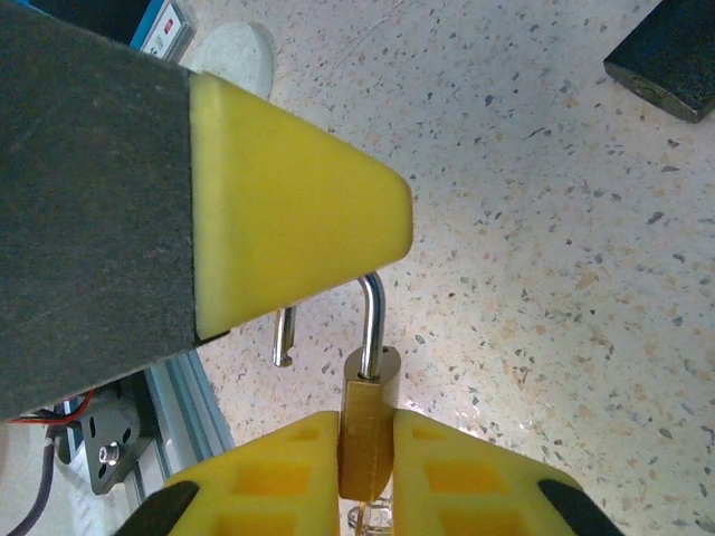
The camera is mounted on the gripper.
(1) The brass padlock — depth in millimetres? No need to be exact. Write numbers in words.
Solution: eighty-six millimetres
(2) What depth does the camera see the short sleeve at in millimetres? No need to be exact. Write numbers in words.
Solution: not visible
